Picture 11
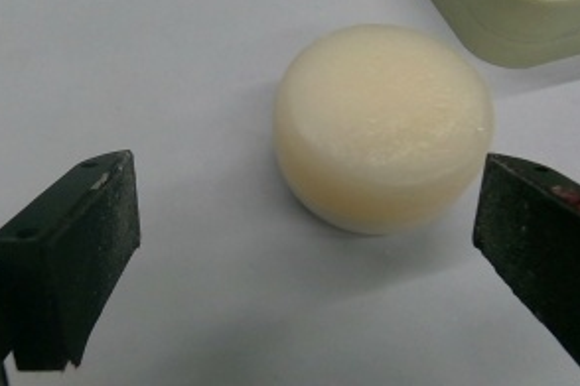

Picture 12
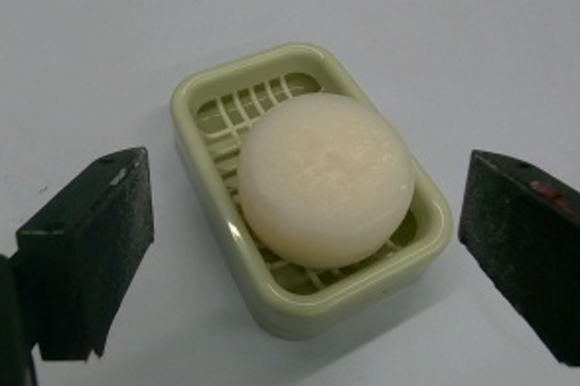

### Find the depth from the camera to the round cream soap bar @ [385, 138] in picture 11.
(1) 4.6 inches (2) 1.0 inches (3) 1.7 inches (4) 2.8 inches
(1) 4.6 inches

